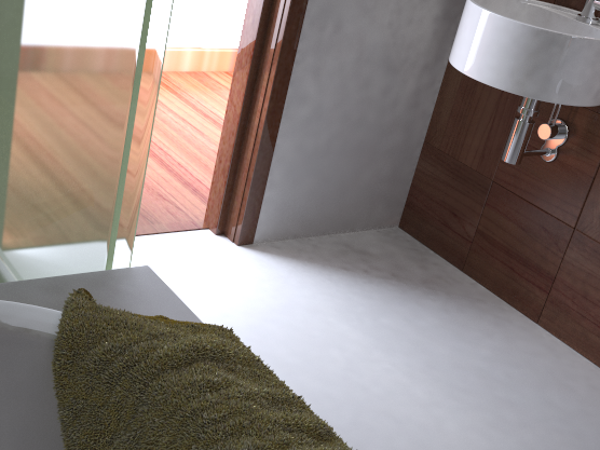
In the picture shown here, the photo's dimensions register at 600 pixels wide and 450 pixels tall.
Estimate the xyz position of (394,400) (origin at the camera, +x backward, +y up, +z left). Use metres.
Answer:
(-2.34, -0.43, -0.23)

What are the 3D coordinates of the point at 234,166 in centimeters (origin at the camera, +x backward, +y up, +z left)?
(-286, 17, 20)

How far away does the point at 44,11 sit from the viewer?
4.61 ft

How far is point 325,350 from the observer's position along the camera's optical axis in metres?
2.48

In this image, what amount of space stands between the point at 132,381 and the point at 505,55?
4.71ft

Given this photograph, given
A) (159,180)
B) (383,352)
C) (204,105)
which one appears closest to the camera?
(383,352)

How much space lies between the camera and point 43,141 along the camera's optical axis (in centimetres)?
150

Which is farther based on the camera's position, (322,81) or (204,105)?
(204,105)

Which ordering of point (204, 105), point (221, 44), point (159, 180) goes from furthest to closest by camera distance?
point (221, 44)
point (204, 105)
point (159, 180)

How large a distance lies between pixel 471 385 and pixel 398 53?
104cm

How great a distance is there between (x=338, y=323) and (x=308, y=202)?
0.52 m

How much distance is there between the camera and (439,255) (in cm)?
317

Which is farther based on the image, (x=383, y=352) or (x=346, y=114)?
(x=346, y=114)

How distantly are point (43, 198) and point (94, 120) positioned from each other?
15cm

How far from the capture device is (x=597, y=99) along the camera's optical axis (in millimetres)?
2455

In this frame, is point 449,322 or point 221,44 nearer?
point 449,322

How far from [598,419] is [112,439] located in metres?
1.55

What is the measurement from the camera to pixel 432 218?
319 centimetres

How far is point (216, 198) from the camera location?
9.60 ft

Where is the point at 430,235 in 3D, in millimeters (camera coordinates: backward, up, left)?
(-3202, -36, -425)

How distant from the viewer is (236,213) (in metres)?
2.89

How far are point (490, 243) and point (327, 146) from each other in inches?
23.0

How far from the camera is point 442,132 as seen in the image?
10.2 ft
